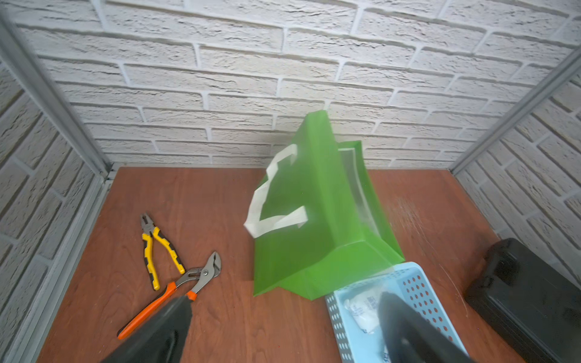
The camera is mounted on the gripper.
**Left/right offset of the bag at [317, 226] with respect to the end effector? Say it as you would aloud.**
Four centimetres to the right.

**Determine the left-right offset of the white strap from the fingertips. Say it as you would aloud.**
Four centimetres to the left.

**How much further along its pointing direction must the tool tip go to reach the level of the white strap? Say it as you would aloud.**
Nineteen centimetres.

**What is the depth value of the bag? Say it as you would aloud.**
Twenty-six centimetres.

